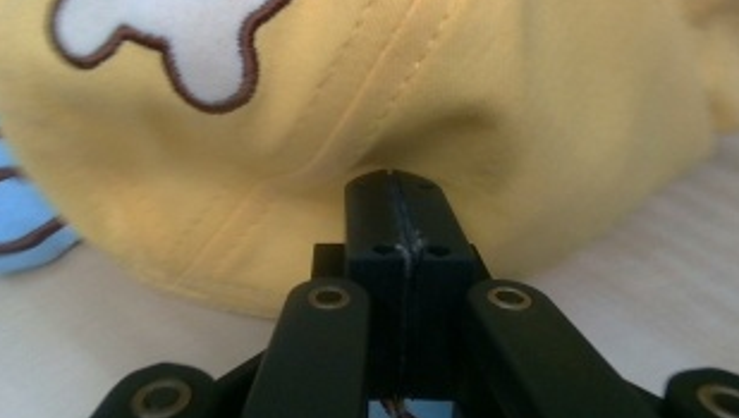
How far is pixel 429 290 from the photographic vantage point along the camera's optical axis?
0.079 meters

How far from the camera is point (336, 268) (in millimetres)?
88

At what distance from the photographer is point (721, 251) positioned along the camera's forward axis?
165 millimetres

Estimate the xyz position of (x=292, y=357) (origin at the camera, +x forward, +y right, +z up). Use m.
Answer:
(0.061, -0.009, -0.017)

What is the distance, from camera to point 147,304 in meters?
0.140

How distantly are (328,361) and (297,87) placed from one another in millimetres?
66

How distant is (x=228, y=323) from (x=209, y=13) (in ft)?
0.243

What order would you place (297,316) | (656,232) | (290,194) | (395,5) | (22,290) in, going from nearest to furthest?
1. (297,316)
2. (395,5)
3. (290,194)
4. (22,290)
5. (656,232)

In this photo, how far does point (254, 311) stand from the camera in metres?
0.128

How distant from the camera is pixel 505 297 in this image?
0.250 feet

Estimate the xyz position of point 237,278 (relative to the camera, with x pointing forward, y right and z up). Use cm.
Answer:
(12.3, -3.2, -1.7)

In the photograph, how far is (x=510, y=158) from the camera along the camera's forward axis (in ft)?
0.332

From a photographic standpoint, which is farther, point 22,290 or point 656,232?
point 656,232

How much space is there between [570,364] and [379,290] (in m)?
0.029

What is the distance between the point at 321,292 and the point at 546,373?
1.21 inches

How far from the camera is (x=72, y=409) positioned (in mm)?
126

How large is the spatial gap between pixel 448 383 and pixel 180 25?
0.087 meters

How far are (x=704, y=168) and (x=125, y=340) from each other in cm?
18.8

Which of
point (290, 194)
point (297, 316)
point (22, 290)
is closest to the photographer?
point (297, 316)

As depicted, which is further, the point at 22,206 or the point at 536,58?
the point at 22,206

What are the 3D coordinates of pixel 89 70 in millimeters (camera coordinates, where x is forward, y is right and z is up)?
(104, -58, 29)

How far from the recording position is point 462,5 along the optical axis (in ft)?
0.315

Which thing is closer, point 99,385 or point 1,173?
point 99,385
